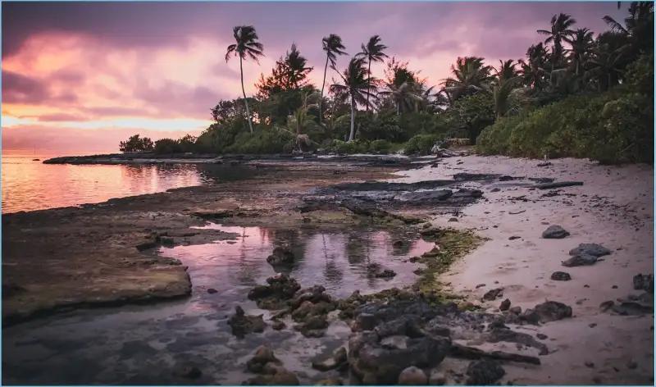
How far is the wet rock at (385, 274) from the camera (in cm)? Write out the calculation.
Edges: (375, 274), (396, 273)
Physical size: about 31.5 cm
Size in pixels = sqrt((396 - 375)^2 + (274 - 273)^2) = 21 px
Focal length: about 470 px
Depth = focal length * physical size / size in pixels = 470 * 31.5 / 21 = 705.0 cm
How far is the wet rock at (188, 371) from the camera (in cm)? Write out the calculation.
Edges: (174, 371), (201, 371)
Physical size: about 23.4 cm
Size in pixels = 201 - 174 = 27 px
Depth = focal length * physical size / size in pixels = 470 * 23.4 / 27 = 407.3 cm
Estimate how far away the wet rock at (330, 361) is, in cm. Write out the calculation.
Edges: (313, 368), (346, 349)
Physical size: about 33.5 cm
Size in pixels = sqrt((346 - 313)^2 + (368 - 349)^2) = 38 px
Depth = focal length * physical size / size in pixels = 470 * 33.5 / 38 = 414.3 cm
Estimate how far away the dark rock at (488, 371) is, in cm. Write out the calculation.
Edges: (466, 372), (505, 372)
Physical size: about 30.6 cm
Size in pixels = 505 - 466 = 39 px
Depth = focal length * physical size / size in pixels = 470 * 30.6 / 39 = 368.8 cm
